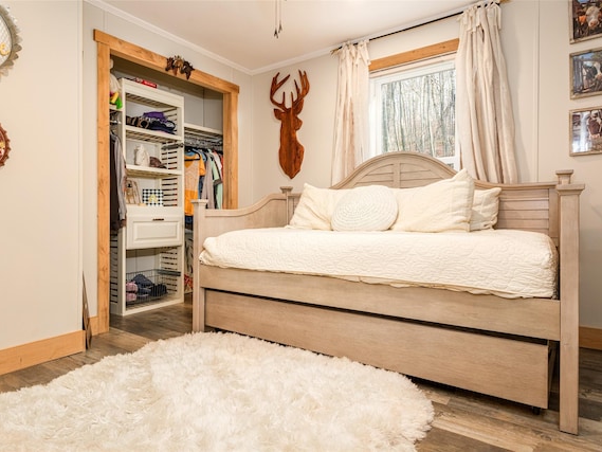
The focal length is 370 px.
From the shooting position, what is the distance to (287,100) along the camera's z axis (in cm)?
356

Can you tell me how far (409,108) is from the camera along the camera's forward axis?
2.96m

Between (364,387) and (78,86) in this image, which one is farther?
(78,86)

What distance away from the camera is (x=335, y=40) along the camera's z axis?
10.2ft

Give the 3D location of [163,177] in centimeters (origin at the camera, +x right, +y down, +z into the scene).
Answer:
(-128, -45, 346)

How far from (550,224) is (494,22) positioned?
1.37 m

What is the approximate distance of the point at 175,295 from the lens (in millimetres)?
3397

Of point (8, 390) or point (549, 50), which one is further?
point (549, 50)

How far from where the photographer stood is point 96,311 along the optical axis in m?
2.47

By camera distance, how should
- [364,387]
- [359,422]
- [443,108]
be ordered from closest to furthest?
[359,422] → [364,387] → [443,108]

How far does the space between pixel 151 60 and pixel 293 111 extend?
126cm

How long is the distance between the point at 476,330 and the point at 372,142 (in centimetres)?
196

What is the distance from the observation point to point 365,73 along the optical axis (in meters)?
3.01

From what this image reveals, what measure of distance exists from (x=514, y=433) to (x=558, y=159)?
173 cm

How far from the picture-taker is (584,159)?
218 centimetres

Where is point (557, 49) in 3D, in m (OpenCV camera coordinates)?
(1.57, -1.08, 2.26)

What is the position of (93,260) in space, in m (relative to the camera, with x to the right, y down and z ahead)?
(-1.40, 0.24, 2.51)

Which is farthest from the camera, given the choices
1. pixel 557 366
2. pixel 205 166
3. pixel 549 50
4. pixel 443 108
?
pixel 205 166

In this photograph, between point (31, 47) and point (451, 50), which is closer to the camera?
point (31, 47)

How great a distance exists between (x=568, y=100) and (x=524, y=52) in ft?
1.38

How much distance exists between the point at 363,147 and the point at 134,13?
1961 mm

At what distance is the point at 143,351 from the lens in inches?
75.8

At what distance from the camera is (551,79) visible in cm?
227
